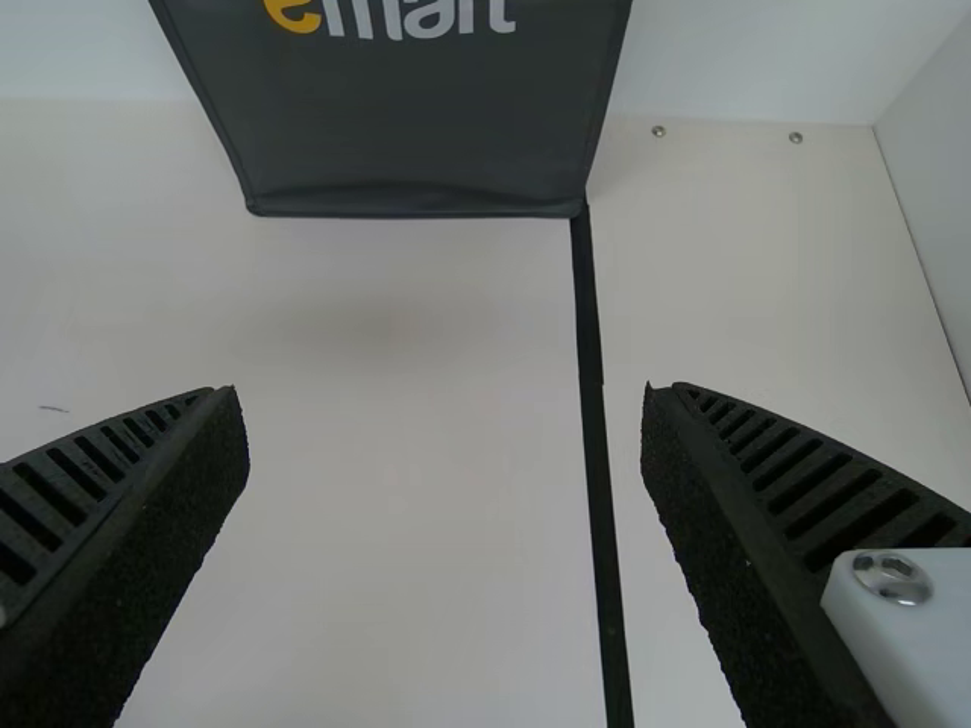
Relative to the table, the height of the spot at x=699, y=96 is 0.026 m.
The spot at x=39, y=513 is 0.350 m above the table.
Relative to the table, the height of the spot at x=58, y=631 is 0.358 m.
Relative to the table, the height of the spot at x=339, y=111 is 0.120 m.
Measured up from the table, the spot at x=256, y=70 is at 0.150 m.
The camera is 0.429 m above the table.
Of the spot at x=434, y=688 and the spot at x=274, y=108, the spot at x=274, y=108 is higher.
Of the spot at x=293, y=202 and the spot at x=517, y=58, the spot at x=293, y=202 is lower.
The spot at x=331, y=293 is 0.000 m above the table.
